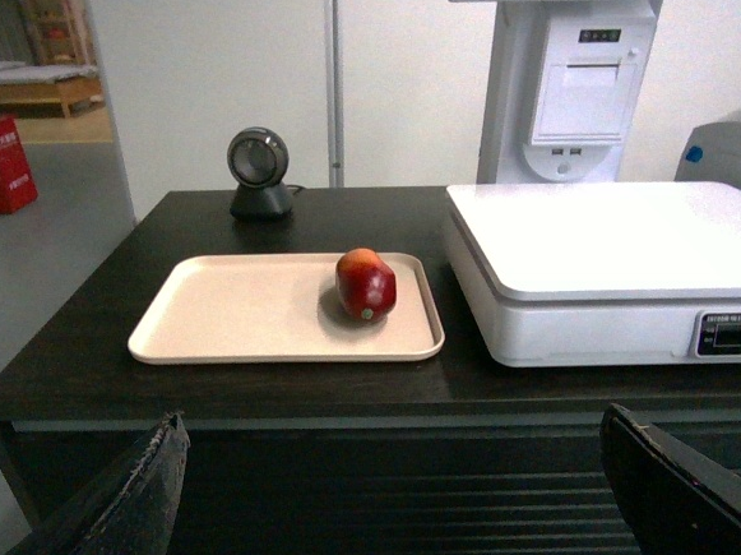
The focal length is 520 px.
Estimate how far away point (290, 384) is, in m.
0.447
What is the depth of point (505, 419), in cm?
42.4
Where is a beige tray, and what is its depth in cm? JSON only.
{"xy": [242, 315], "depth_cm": 54.5}
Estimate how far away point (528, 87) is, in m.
0.635
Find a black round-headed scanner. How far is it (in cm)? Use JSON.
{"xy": [259, 172], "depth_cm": 77.0}
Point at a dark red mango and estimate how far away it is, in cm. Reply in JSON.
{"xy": [366, 283], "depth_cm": 49.9}
